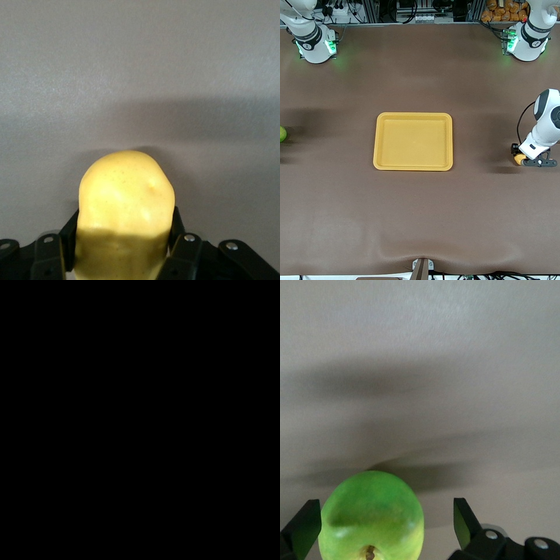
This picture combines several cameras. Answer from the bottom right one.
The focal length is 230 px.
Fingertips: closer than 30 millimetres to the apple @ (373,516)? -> yes
